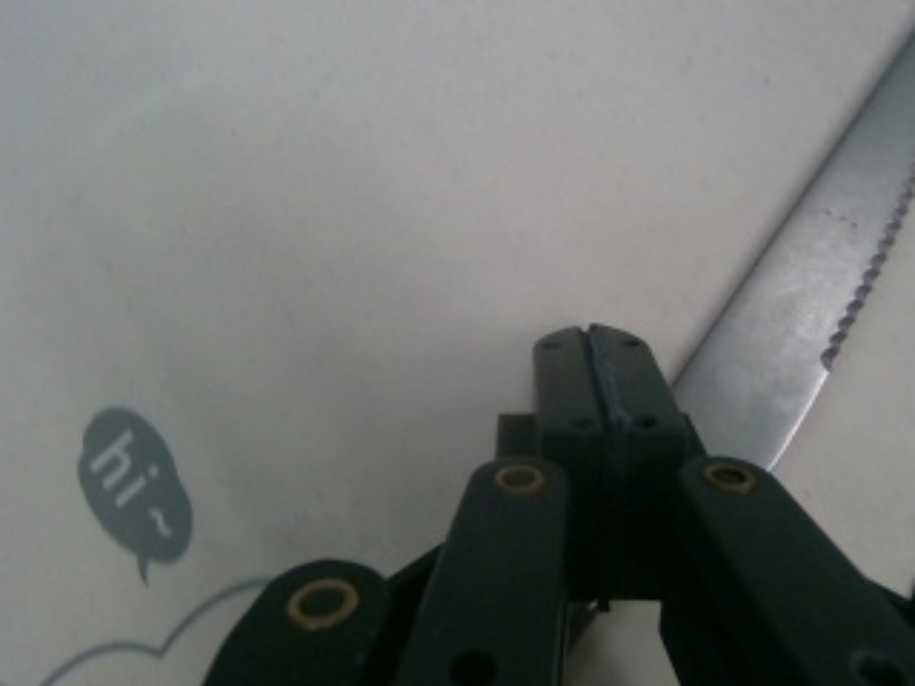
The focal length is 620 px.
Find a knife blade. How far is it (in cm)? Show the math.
Pixel: (839, 270)
Edge pixels: (796, 204), (884, 257)
Size in pixels = √((884 − 796)² + (257 − 204)²) = 103 px
Real size ≈ 1.8 cm
Depth = focal length × real size ÷ size in pixels = 620 × 1.8 ÷ 103 = 10.8 cm
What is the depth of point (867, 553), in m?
0.10
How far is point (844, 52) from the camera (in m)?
0.12
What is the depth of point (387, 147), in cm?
12.1
